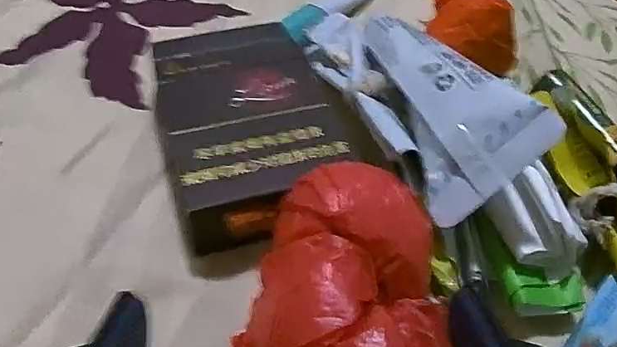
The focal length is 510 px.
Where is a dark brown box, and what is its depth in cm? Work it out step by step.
Position in the image: (245, 115)
Edge pixels: (164, 152), (341, 111)
Apparent size = sqrt((341 - 164)^2 + (152 - 111)^2) = 182 px
Actual size: about 5.8 cm
Distance from the camera = focal length * actual size / apparent size = 510 * 5.8 / 182 = 16.3 cm
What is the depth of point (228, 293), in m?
0.14
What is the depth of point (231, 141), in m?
0.16
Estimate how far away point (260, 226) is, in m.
0.15
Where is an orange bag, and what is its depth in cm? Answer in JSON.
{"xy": [341, 339], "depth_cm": 9.3}
